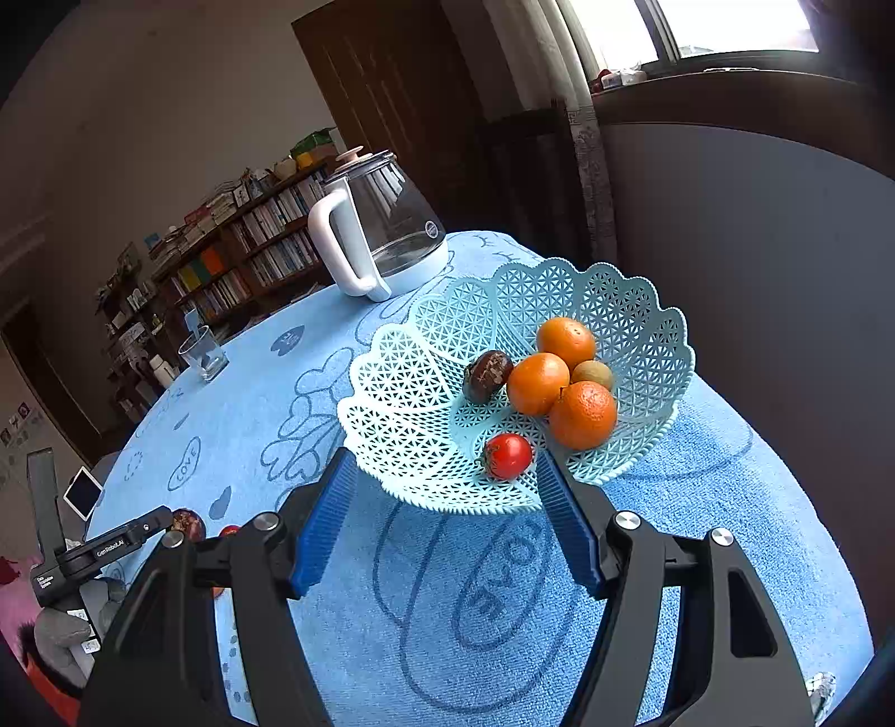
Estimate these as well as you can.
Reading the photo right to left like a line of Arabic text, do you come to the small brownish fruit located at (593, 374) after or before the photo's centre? before
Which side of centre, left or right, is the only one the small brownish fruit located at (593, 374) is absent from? left
